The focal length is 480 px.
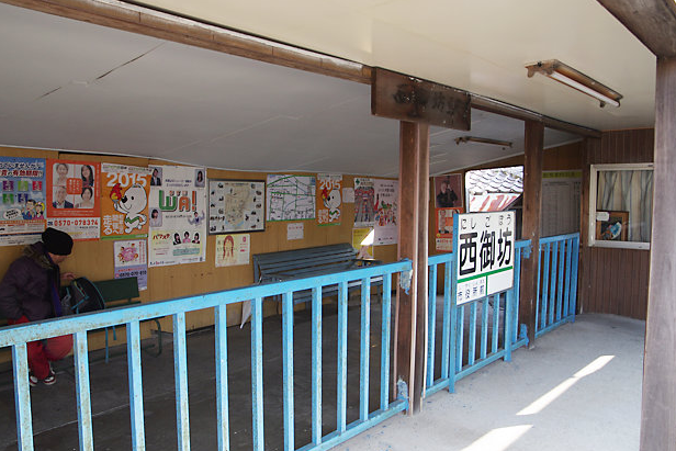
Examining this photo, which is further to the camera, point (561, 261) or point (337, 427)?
point (561, 261)

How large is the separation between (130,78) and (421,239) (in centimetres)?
212

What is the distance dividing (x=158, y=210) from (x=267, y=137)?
4.98 ft

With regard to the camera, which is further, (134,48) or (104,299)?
(104,299)

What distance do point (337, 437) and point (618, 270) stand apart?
16.1ft

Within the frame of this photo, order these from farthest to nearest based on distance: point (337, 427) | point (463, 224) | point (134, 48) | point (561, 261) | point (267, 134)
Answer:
point (561, 261)
point (267, 134)
point (463, 224)
point (337, 427)
point (134, 48)

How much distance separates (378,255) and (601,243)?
3.21 m

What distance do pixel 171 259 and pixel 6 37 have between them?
332cm

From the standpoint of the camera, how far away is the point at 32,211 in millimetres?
4317

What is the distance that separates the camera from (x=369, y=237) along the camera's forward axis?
7.62m

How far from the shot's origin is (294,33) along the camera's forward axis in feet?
7.68

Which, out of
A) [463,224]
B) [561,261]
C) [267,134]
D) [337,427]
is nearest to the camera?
[337,427]

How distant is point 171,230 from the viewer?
5250 millimetres

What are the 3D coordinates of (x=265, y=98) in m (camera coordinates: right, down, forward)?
(-0.52, -0.90, 3.46)

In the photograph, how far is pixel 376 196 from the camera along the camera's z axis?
25.0ft

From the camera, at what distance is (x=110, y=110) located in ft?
11.1

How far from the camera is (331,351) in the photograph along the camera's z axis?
487 centimetres

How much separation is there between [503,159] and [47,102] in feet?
20.0

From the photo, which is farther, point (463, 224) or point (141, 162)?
point (141, 162)

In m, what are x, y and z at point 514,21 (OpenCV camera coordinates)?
(0.79, -0.92, 2.16)

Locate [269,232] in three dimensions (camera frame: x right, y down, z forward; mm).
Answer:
(-868, 84, 6182)

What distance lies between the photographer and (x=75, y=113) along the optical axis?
133 inches

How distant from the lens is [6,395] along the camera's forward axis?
3.94 m
